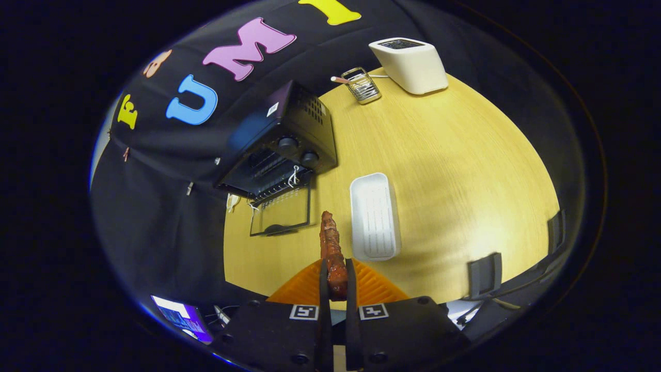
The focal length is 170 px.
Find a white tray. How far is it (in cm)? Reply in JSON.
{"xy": [374, 217], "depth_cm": 28.6}
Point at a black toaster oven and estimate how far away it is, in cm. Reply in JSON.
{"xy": [281, 142], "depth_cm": 28.5}
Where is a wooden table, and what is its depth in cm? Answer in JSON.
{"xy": [454, 170], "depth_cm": 25.2}
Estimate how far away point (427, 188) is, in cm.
27.4
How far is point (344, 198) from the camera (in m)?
0.37
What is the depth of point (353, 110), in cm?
46.8
